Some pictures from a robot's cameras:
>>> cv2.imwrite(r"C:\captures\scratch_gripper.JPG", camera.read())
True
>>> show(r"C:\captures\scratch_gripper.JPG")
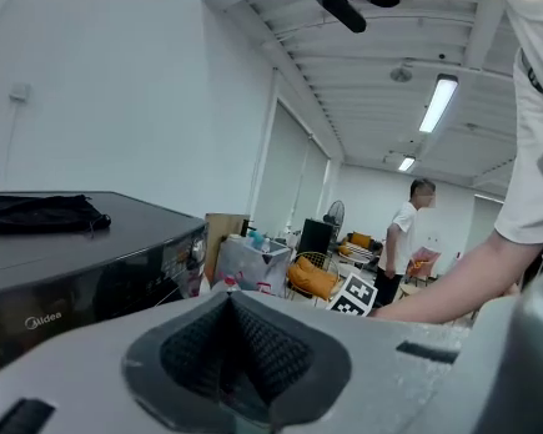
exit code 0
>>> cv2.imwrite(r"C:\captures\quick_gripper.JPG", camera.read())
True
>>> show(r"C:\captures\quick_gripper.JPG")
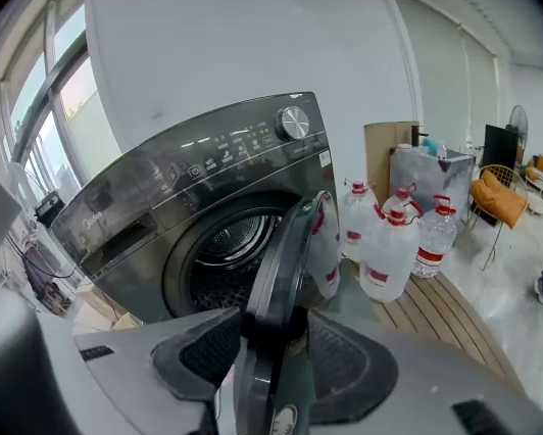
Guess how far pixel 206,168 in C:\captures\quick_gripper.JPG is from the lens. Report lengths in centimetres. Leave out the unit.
22.8
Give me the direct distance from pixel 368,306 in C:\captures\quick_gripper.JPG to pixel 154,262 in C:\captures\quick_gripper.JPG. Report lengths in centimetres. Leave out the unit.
87.6
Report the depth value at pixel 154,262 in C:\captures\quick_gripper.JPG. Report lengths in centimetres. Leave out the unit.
21.9
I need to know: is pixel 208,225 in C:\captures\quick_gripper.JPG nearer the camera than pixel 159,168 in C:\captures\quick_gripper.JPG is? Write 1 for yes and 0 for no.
0
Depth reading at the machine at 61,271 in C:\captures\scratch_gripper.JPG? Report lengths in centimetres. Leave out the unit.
13.3
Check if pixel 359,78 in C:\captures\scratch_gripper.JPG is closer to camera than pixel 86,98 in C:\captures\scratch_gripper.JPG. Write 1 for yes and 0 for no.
0
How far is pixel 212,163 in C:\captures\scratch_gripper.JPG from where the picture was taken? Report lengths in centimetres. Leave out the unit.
143.3
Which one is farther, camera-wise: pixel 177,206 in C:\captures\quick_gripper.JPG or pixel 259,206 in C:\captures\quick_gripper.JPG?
pixel 259,206 in C:\captures\quick_gripper.JPG
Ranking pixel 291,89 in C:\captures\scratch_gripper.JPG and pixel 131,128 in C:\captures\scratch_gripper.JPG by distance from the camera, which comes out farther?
pixel 291,89 in C:\captures\scratch_gripper.JPG
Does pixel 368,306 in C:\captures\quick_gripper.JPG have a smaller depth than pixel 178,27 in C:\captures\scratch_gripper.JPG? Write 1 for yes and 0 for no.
1
